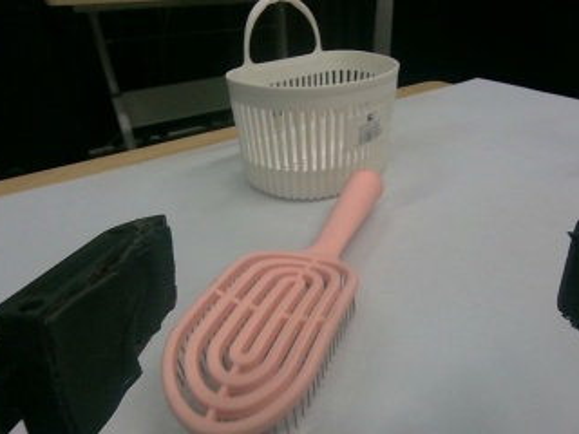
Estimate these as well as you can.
How much jaw opening does the hairbrush handle require, in cm? No need to be exact.
=> approximately 2cm
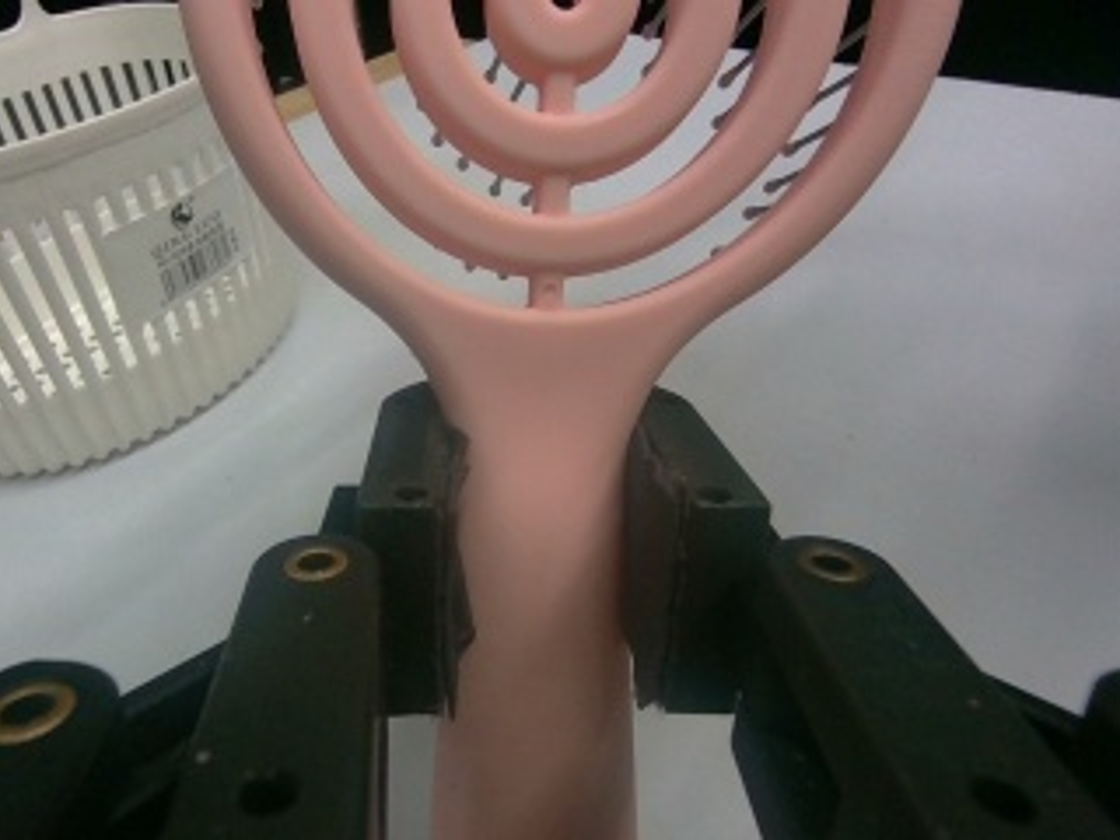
How much jaw opening does the barcode label at [183, 243] require, in cm? No need to be exact.
=> approximately 3cm
